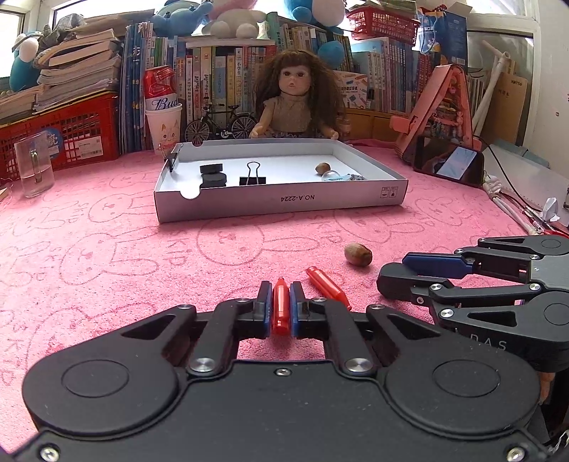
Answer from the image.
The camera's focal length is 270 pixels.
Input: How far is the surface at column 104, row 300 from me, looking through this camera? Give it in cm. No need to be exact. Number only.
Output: 16
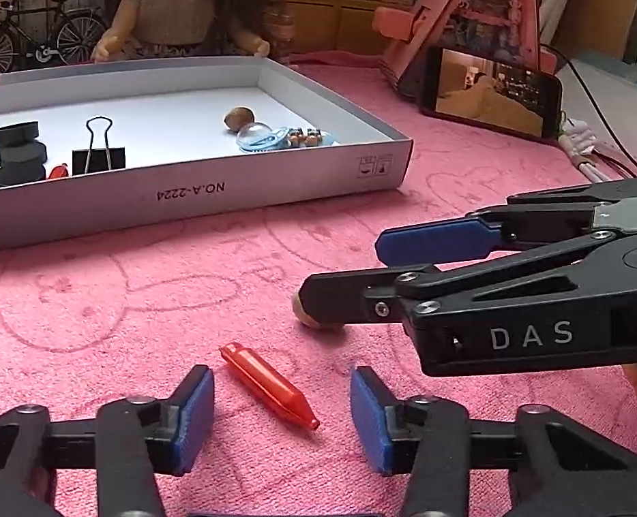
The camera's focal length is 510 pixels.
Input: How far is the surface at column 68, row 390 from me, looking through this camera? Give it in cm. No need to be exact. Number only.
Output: 16
